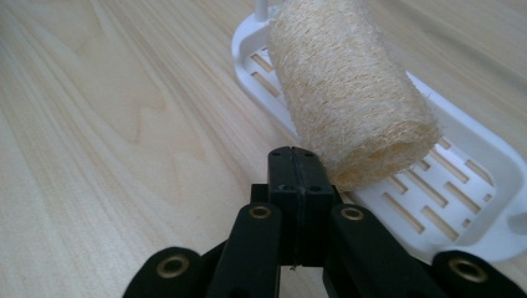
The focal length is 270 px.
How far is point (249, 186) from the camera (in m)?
0.129
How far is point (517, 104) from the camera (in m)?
0.150
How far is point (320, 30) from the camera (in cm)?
10.8
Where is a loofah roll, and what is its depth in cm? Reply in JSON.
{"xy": [351, 98], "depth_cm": 9.9}
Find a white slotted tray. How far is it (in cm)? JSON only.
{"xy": [460, 186], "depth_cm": 12.7}
